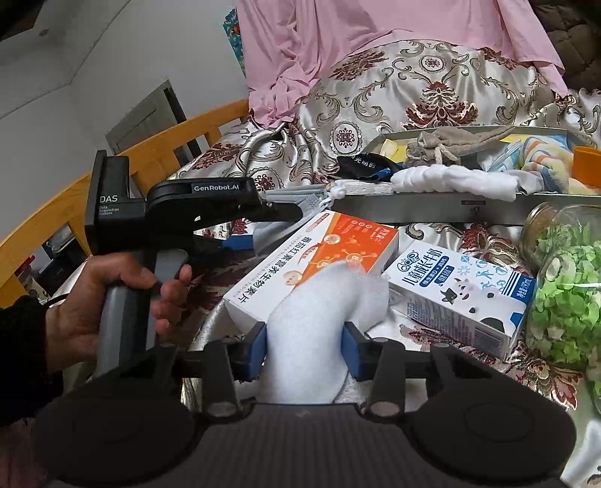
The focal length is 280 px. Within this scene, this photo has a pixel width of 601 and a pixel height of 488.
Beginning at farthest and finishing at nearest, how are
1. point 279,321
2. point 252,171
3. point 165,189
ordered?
point 252,171
point 165,189
point 279,321

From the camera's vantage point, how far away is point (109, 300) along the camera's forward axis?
17.6 cm

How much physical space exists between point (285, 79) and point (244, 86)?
1.360ft

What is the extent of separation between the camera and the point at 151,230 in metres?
0.20

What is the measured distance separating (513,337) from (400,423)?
0.13m

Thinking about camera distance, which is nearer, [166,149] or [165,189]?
[165,189]

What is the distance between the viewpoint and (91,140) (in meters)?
1.67

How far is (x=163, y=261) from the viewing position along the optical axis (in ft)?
0.70

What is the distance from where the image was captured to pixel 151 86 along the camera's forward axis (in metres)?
1.25

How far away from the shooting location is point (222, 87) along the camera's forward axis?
3.778 feet

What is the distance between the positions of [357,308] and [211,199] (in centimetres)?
12.6

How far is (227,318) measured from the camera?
194mm

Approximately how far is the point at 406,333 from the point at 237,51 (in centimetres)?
135.1

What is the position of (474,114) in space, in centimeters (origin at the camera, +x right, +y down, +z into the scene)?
(32.9, -28.2, 40.9)

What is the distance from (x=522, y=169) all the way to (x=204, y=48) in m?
1.46

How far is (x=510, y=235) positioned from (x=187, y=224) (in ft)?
0.91

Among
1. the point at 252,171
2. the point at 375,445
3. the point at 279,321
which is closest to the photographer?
the point at 375,445

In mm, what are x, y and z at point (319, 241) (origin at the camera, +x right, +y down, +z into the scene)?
(12, -15, 218)

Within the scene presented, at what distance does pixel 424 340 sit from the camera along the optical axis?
0.16 meters

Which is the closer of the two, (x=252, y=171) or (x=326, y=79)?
(x=252, y=171)

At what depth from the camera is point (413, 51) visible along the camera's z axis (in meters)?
0.50

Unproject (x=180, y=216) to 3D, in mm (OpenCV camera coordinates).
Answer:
(-94, -34, 196)

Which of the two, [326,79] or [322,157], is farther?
[326,79]
